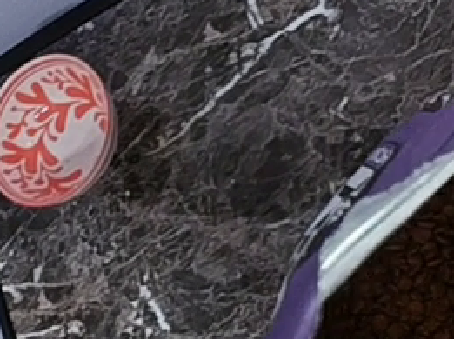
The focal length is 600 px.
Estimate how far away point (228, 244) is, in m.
0.410
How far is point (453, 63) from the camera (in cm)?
38.7
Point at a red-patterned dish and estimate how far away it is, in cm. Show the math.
Pixel: (47, 131)
Edges: (49, 54), (49, 206)
Size in the image = 206 − 54 = 152 px
True size ≈ 11.3 cm
Depth = focal length × true size / size in the image = 600 × 11.3 / 152 = 44.6 cm
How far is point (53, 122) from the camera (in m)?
0.469
